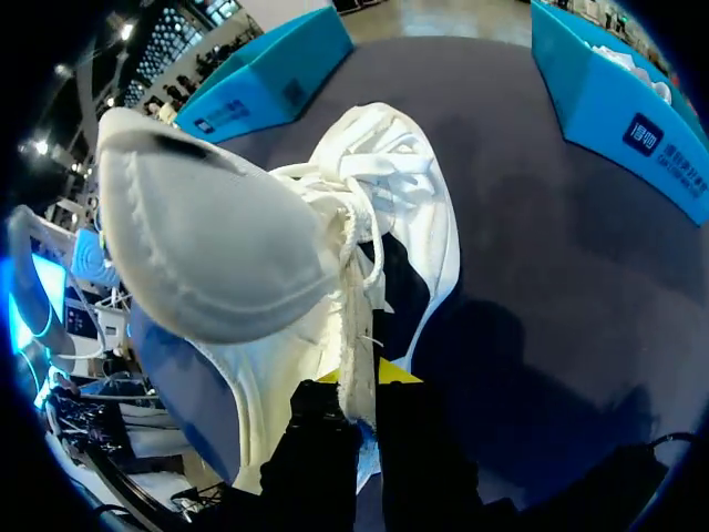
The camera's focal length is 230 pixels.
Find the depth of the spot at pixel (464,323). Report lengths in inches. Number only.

7.2

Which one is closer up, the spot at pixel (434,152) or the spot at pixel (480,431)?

spot at pixel (480,431)

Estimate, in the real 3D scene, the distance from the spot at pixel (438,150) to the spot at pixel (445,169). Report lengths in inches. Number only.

1.2

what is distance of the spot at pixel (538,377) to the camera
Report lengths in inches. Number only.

5.8

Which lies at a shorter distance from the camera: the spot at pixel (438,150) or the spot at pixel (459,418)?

spot at pixel (459,418)

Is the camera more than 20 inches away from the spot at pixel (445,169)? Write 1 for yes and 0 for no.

0

